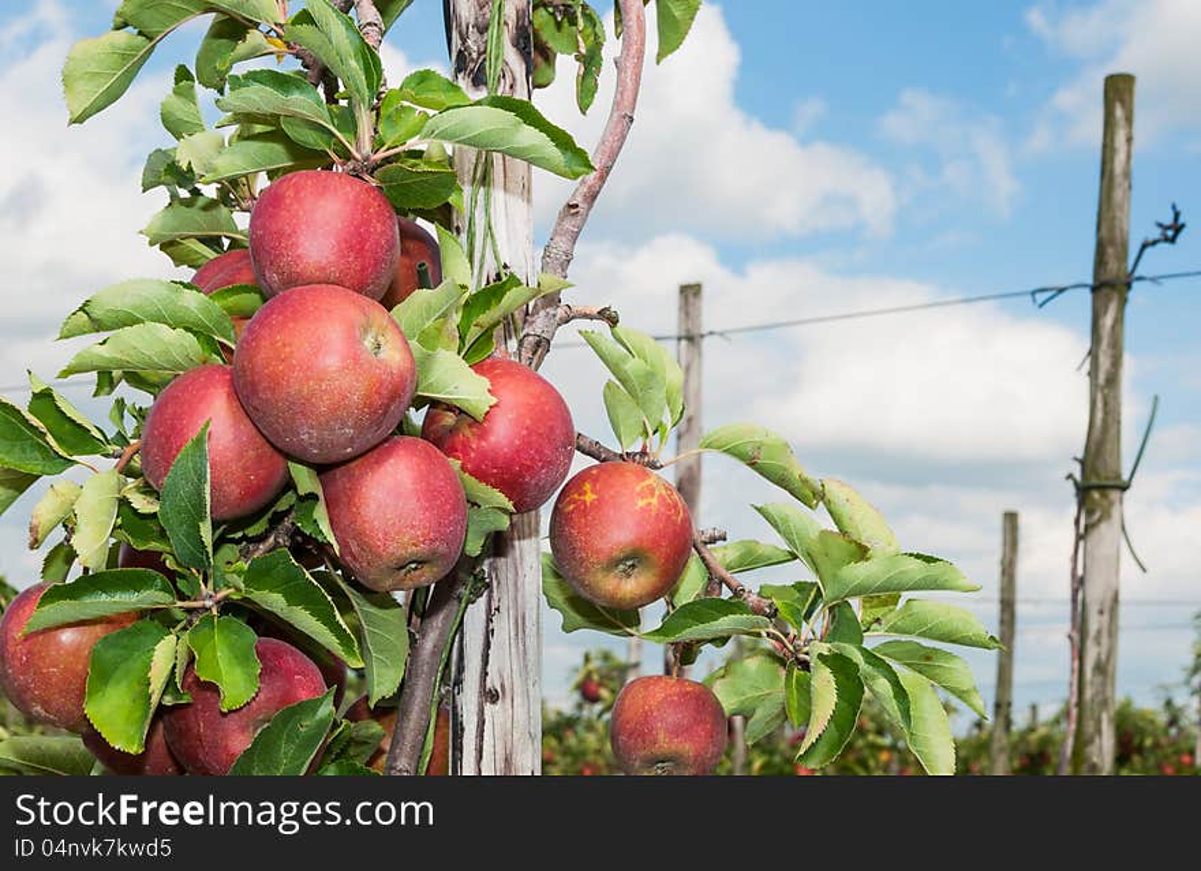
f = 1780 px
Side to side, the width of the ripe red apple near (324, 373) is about 8cm.
